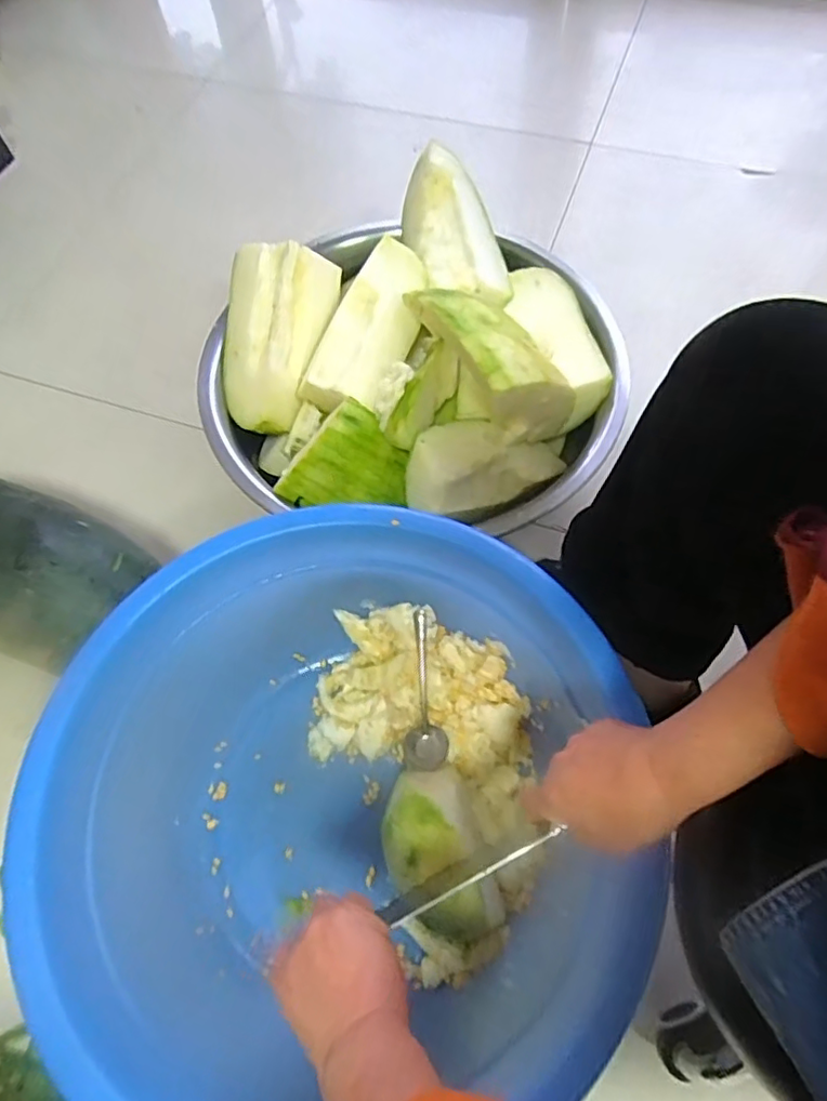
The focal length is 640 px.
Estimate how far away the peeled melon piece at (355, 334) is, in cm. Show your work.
Edges: (408, 247), (323, 412)
Physical size across the view ≈ 22.0 cm
Apparent size = √((408 - 323)² + (412 - 247)²) = 186 px
Depth = focal length × physical size / apparent size = 640 × 22.0 / 186 = 75.7 cm
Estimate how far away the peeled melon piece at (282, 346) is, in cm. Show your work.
Edges: (291, 240), (266, 435)
Physical size across the view ≈ 24.5 cm
Apparent size = √((291 - 266)² + (435 - 240)²) = 197 px
Depth = focal length × physical size / apparent size = 640 × 24.5 / 197 = 79.6 cm
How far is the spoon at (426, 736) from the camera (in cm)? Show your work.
Edges: (424, 608), (424, 772)
Physical size across the view ≈ 17.4 cm
Apparent size = 772 - 608 = 164 px
Depth = focal length × physical size / apparent size = 640 × 17.4 / 164 = 67.9 cm
